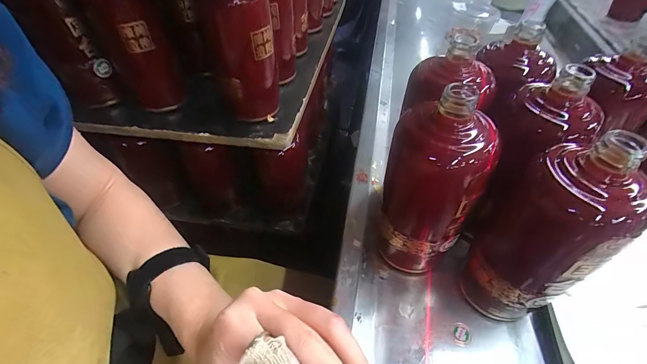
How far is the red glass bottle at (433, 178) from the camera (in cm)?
29.0
